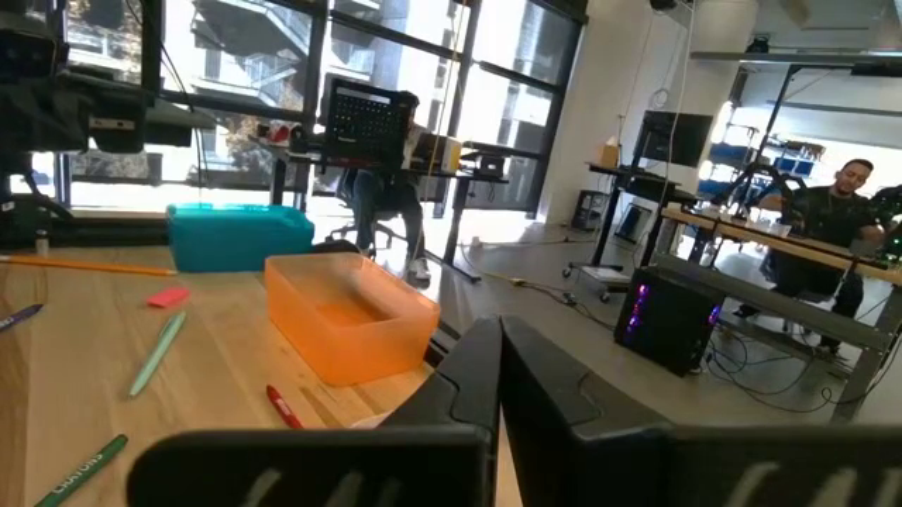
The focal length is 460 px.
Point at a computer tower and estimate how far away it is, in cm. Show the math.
Position in the image: (671, 310)
Opposite edges: (625, 305), (709, 337)
Size in the image = sqrt((709 - 625)**2 + (337 - 305)**2) = 90 px
Physical size ~ 49.4 cm
Depth = focal length * physical size / size in the image = 460 * 49.4 / 90 = 252.5 cm
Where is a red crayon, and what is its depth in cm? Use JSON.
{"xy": [276, 400], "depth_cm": 38.3}
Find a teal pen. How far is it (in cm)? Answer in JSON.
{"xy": [171, 330], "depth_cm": 45.1}
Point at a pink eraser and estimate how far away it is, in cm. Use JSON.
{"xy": [167, 297], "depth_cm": 51.4}
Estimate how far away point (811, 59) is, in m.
4.194
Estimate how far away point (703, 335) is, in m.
2.514
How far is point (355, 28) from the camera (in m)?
3.625
